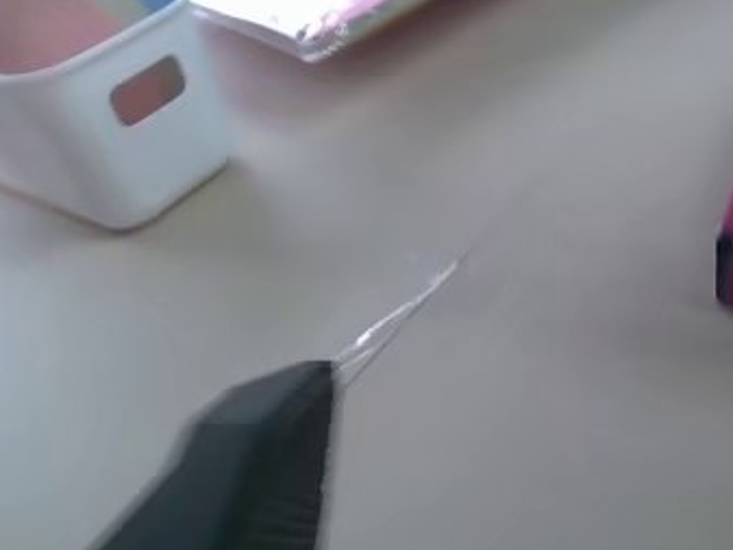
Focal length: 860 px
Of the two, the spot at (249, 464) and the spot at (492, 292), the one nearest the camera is the spot at (249, 464).
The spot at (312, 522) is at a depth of 87 mm.
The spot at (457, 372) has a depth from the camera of 260 mm.
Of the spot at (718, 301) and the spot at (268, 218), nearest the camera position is the spot at (718, 301).
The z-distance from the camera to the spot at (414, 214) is 337 mm.
